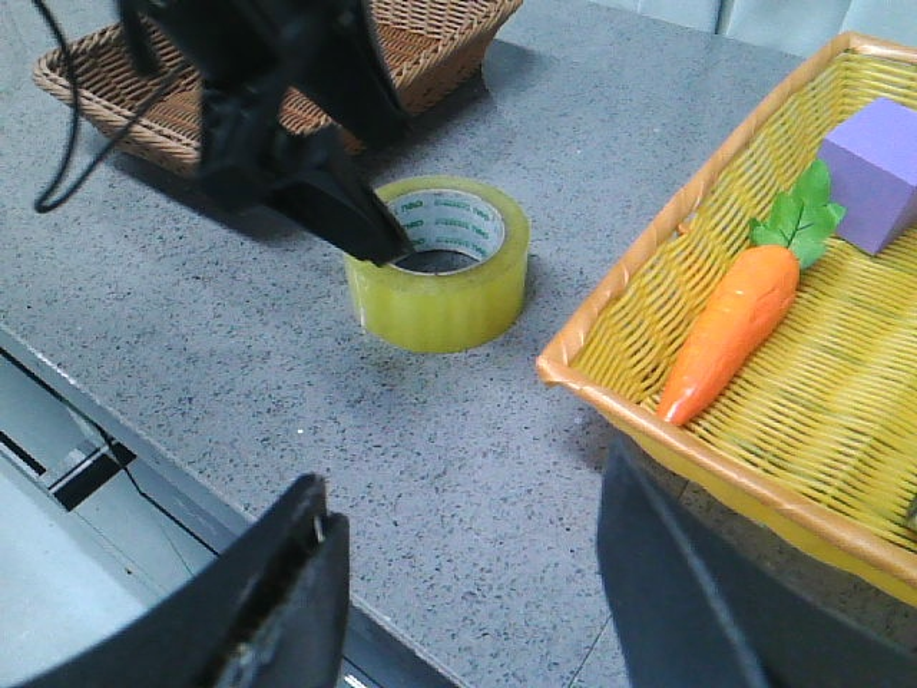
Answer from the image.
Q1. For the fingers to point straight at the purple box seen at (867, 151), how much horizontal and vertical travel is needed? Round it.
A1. right by 0.24 m / up by 0.02 m

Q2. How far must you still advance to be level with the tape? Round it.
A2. 0.27 m

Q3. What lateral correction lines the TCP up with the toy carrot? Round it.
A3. right by 0.15 m

